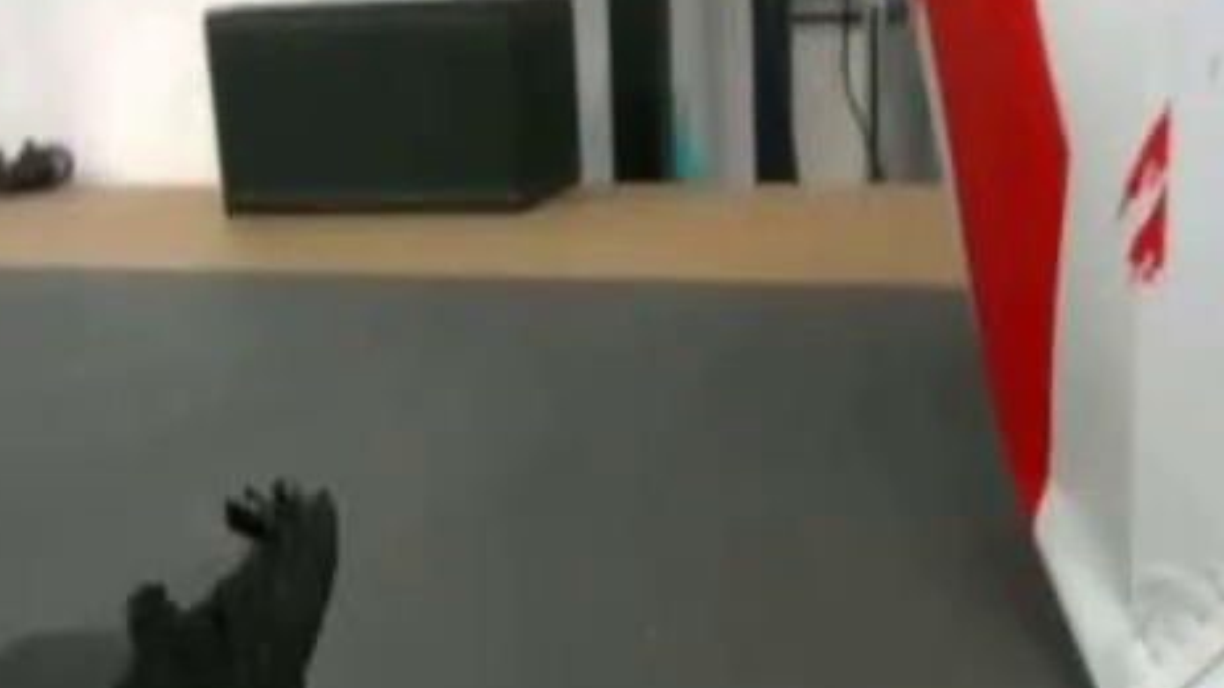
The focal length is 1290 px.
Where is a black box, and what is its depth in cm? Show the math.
Pixel: (352, 104)
Opposite edges: (214, 111), (574, 99)
Apparent span = √((574 − 214)² + (111 − 99)²) = 360 px
Physical span ≈ 22.3 cm
Distance from the camera = focal length × physical span ÷ apparent span = 1290 × 22.3 ÷ 360 = 79.9 cm
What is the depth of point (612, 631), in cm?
31.7
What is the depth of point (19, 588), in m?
0.365
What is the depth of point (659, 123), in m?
1.027
